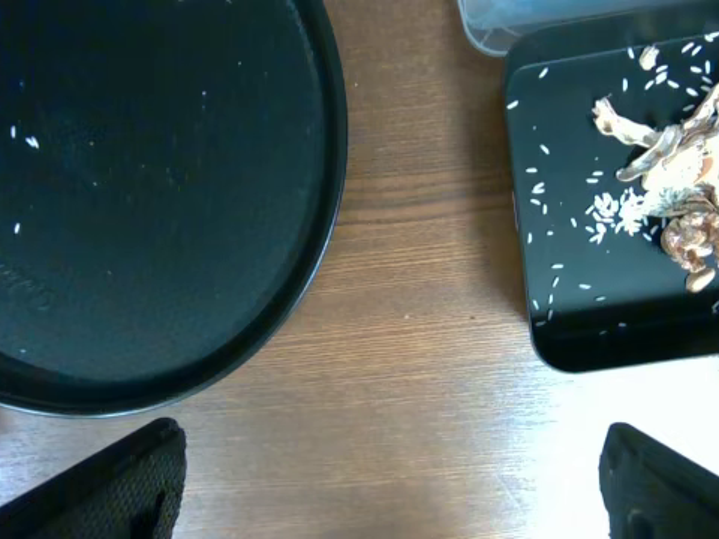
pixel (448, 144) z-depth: 12 inches.
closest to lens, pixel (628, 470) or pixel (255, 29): Pixel (628, 470).
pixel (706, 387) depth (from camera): 12 inches.
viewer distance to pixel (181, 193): 12 inches.
